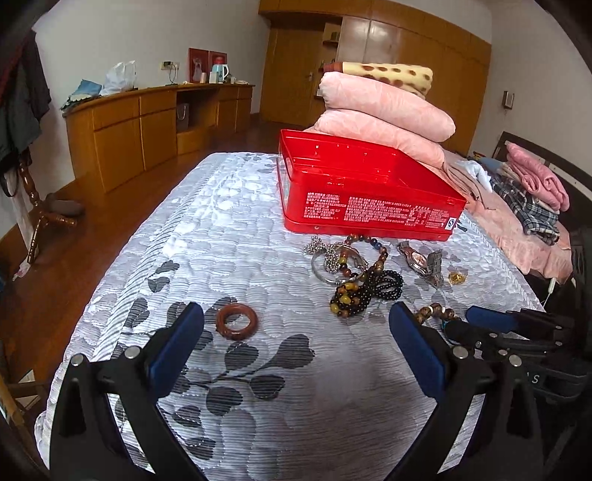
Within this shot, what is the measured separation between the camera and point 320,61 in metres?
2.832

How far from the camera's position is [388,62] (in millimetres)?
2341

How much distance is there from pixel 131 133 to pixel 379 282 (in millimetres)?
1621

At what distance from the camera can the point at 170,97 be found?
1.279 meters

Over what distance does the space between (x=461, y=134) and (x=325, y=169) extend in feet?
11.792

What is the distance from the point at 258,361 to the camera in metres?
0.129

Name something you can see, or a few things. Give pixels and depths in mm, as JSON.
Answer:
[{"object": "tabletop", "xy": [228, 236], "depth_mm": 225}, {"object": "red tin", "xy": [369, 191], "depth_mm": 223}]

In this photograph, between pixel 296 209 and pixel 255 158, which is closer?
pixel 296 209

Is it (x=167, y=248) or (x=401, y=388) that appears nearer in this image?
(x=401, y=388)

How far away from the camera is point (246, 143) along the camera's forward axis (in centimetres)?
221.6

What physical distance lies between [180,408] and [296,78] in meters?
4.246

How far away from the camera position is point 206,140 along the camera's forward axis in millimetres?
1861

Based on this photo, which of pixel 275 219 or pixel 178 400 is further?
pixel 275 219

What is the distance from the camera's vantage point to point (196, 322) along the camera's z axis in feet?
0.316

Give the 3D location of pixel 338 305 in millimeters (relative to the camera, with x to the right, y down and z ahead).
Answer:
(32, 50, 167)

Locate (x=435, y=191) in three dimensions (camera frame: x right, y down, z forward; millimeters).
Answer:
(227, -81, 319)

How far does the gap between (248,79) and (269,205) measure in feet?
12.334

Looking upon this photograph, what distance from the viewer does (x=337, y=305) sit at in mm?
168
